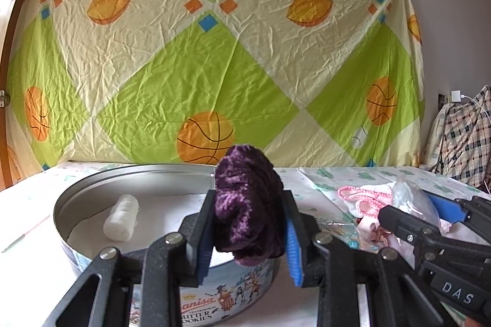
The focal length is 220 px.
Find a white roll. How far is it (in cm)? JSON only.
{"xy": [119, 225], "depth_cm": 20.8}
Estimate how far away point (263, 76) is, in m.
0.54
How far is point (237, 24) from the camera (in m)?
0.50
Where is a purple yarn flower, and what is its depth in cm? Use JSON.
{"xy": [248, 225], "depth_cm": 8.5}
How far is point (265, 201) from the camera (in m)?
0.10
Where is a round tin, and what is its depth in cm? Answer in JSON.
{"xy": [232, 287], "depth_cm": 13.3}
